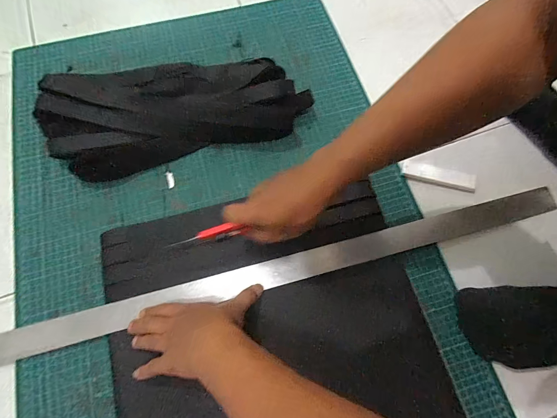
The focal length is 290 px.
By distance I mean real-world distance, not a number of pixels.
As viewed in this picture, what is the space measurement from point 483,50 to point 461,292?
0.321 metres

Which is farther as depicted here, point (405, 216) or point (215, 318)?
point (405, 216)

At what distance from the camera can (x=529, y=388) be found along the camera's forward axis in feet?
1.269

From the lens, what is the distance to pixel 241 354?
24.7 centimetres

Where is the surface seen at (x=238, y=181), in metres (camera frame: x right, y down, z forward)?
(-0.063, -0.043, 0.465)

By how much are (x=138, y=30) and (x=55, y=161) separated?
0.289 metres

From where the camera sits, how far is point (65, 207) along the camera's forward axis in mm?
449

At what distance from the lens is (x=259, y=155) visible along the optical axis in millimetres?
485

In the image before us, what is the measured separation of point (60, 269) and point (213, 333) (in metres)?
0.285

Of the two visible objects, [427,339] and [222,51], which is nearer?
[427,339]

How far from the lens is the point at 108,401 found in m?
0.370

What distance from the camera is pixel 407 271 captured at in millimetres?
426

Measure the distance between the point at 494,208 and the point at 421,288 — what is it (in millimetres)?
181

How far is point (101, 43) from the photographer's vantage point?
541mm

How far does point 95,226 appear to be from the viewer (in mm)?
438

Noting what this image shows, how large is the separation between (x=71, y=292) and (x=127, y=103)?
0.968 ft

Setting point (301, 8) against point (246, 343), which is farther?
point (301, 8)

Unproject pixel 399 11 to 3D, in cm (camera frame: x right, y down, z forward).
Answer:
(24.9, -40.6, 60.3)

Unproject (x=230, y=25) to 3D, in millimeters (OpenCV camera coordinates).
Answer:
(-92, -350, 556)

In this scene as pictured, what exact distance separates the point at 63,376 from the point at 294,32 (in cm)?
65.8

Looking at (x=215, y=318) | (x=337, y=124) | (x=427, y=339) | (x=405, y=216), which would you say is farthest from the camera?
(x=337, y=124)

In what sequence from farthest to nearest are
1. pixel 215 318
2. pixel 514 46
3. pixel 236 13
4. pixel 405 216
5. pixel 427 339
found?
pixel 236 13, pixel 405 216, pixel 427 339, pixel 215 318, pixel 514 46

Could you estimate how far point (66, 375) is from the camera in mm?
380
